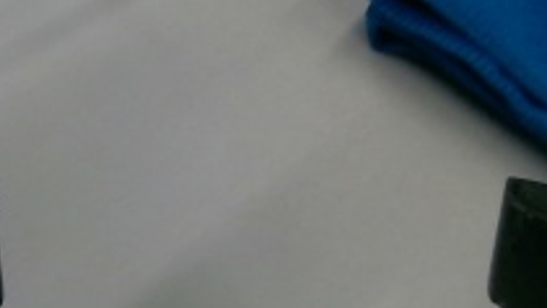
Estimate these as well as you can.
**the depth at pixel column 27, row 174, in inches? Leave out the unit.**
6.5

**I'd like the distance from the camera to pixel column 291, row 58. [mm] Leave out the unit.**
208

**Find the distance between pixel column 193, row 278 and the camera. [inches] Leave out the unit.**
6.1

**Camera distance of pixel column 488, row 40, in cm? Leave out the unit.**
19.8

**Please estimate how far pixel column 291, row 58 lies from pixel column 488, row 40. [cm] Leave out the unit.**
6.4

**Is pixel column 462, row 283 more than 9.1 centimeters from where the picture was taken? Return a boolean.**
true

